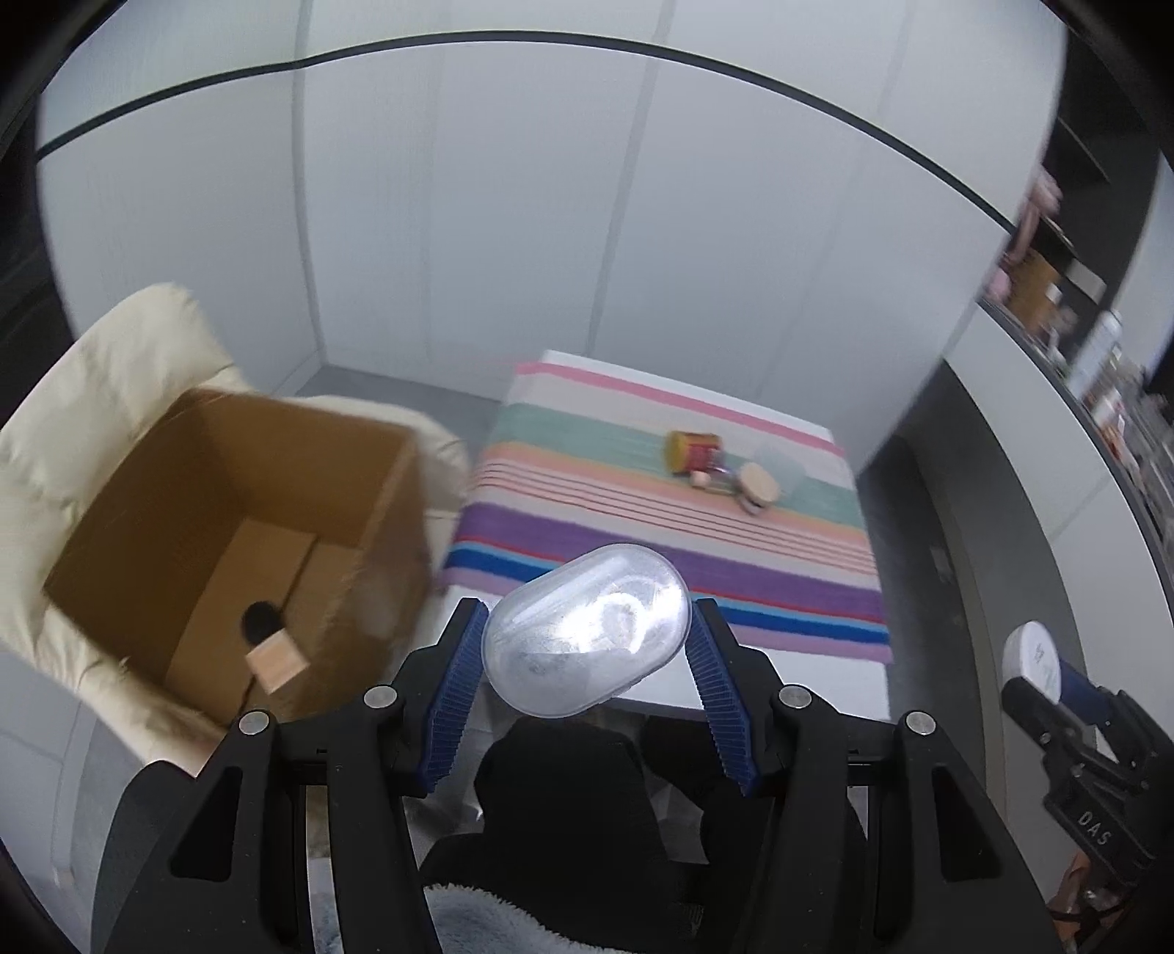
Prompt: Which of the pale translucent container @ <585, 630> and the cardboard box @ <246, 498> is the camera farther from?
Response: The cardboard box

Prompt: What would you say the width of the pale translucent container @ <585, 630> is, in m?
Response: 0.040 m

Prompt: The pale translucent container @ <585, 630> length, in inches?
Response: 2.4 in

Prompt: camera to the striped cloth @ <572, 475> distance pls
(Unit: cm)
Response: 56.6 cm

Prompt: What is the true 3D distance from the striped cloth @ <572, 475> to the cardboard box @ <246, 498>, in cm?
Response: 41.9 cm

